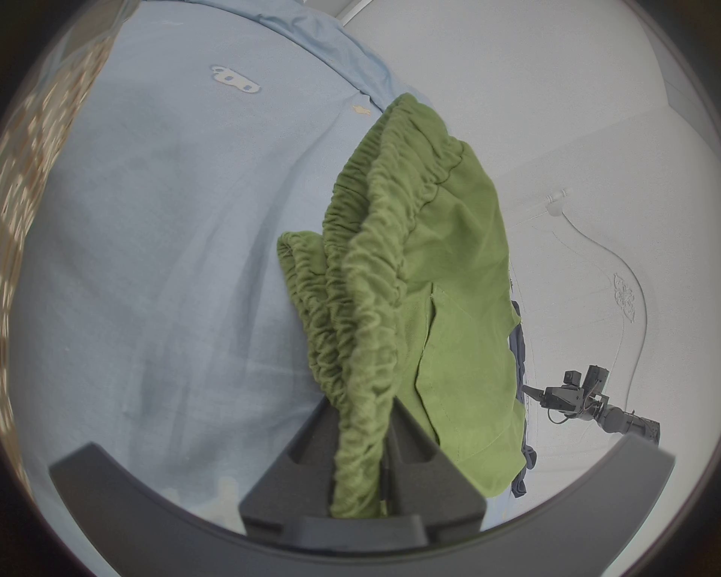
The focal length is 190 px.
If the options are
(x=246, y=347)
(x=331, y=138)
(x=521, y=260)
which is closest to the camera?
(x=246, y=347)

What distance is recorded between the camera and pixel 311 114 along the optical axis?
5.36 inches

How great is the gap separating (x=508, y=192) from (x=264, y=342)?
66.85 inches

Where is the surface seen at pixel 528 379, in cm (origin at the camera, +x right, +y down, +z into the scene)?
(75.6, 40.6, 64.8)

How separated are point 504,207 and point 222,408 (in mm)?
1592

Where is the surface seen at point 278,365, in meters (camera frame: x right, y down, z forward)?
(-0.032, 0.030, 0.070)

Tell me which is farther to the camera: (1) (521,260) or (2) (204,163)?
(1) (521,260)

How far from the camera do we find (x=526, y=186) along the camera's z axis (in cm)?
100.1

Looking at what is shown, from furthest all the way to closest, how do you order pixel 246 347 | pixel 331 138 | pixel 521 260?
1. pixel 521 260
2. pixel 331 138
3. pixel 246 347

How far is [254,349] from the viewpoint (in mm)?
65

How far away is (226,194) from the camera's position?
72mm

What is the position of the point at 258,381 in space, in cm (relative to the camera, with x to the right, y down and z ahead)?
(-3.8, 3.4, 6.3)

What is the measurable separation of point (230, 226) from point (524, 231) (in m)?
1.366

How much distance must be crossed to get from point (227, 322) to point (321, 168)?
0.117m

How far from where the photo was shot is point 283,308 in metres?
0.079

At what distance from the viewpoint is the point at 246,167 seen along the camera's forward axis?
82 mm

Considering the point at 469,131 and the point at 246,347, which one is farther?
the point at 469,131

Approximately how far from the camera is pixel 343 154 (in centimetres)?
15.0

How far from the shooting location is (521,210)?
96.9cm

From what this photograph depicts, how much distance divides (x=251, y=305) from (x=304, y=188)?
3.03 inches

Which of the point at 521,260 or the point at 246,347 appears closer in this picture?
the point at 246,347

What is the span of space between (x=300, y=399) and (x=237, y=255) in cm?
6.4

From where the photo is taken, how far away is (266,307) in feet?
0.242
